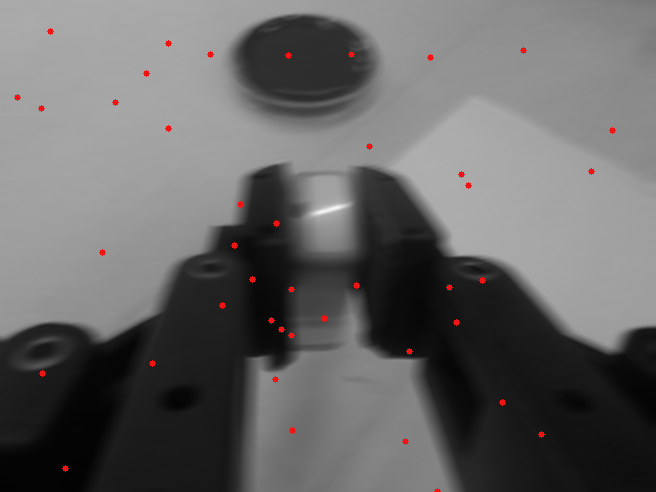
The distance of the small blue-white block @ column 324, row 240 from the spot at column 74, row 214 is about 5.5 inches.
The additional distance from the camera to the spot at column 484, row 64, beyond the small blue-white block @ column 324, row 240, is 6.7 inches.
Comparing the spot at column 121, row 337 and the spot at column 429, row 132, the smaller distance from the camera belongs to the spot at column 121, row 337.
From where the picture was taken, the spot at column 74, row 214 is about 7.3 inches away.
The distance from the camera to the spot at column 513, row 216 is 8.2 inches.
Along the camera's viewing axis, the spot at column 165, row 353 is 2.3 inches out.
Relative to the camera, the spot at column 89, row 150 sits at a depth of 8.2 inches.
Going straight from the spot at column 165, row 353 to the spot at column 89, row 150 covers 7.3 inches.
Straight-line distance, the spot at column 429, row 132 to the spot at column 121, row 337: 7.8 inches.
